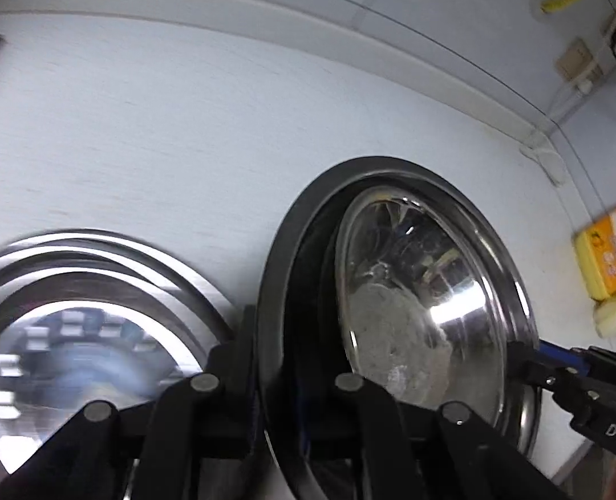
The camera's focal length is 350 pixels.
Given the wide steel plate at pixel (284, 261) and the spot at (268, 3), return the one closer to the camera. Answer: the wide steel plate at pixel (284, 261)
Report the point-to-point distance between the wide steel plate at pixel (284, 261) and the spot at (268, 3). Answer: About 40.6 centimetres.
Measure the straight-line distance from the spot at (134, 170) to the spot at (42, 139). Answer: 8.2 centimetres or so.
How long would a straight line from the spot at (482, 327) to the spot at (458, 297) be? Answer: They're about 2.3 centimetres apart.
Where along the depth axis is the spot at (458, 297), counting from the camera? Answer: The depth is 18.0 centimetres.
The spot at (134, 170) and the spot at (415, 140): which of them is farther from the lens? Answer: Looks like the spot at (415, 140).
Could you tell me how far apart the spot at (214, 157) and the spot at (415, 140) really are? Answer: Around 26.7 centimetres, point to point.
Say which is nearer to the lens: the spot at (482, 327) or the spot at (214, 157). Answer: Going with the spot at (482, 327).
